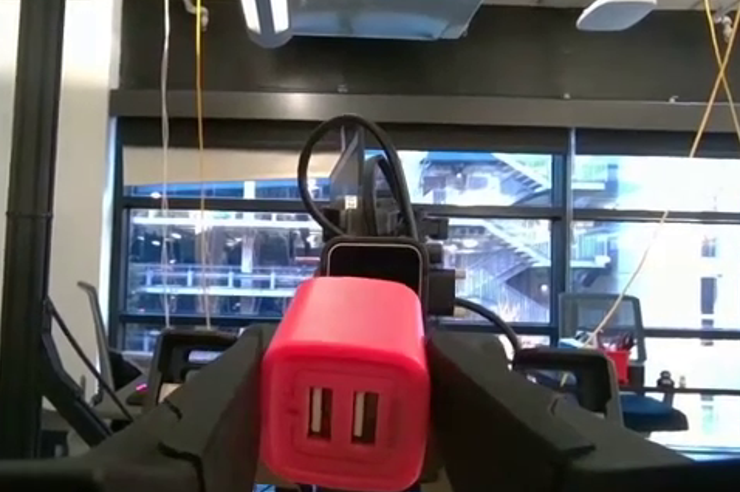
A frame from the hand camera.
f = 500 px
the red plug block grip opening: 29 millimeters
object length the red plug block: 43 millimeters
